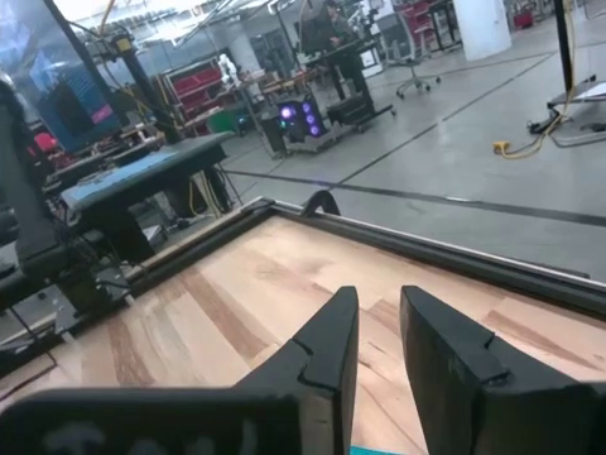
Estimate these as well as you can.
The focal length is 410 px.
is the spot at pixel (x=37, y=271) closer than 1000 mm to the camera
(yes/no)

yes

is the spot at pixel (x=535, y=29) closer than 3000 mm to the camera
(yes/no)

no

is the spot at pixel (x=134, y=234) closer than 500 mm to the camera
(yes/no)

no

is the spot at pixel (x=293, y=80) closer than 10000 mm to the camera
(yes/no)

yes

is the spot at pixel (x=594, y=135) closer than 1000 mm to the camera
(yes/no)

no

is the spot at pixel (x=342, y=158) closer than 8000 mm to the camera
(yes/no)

yes

